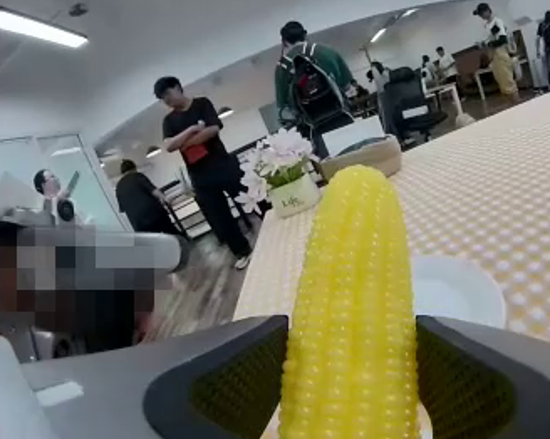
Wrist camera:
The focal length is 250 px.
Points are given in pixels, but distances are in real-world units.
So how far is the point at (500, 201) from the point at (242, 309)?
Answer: 0.40m
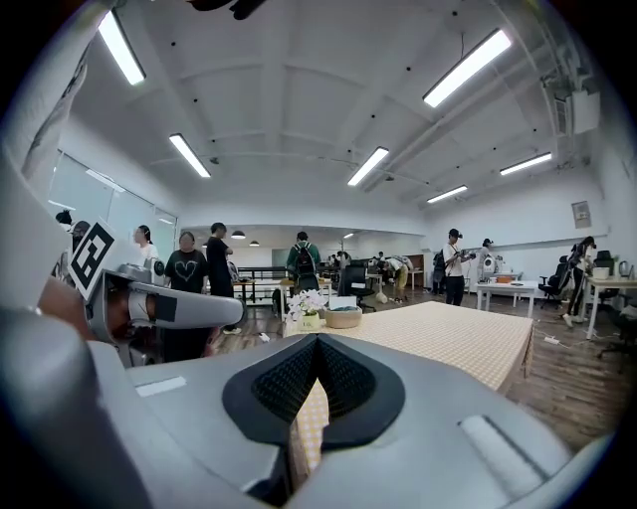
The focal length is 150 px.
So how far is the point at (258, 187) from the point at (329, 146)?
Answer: 2.08m
